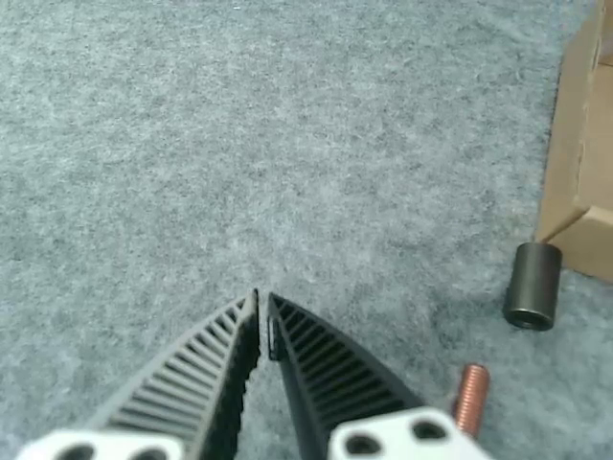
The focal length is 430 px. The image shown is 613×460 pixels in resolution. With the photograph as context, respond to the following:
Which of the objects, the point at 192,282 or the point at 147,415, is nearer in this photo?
the point at 147,415

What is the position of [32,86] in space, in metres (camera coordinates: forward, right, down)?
(0.243, -0.154, -0.083)

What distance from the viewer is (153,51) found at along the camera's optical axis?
252 millimetres

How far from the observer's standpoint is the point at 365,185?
8.29 inches

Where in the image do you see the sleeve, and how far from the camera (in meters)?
(533,285), 0.177 meters

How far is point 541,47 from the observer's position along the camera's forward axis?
25.6cm

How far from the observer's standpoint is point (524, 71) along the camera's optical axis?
0.246 meters

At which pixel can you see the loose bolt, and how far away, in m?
(471, 399), 0.162 m

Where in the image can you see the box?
[575,145]

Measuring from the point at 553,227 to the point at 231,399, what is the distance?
0.157 metres

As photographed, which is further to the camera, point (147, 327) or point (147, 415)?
point (147, 327)

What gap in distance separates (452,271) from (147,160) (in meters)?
0.157

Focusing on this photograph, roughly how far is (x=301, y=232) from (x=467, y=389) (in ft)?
0.309

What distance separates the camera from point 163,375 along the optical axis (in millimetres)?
95

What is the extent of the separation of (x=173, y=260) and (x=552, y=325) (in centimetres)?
16.3

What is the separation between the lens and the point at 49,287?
0.629 feet

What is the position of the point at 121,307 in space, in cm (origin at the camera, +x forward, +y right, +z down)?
(18.8, -8.0, 3.2)

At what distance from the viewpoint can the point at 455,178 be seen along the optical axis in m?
0.212

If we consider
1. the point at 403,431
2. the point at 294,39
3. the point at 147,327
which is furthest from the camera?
the point at 294,39

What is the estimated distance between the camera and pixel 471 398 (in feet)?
0.531
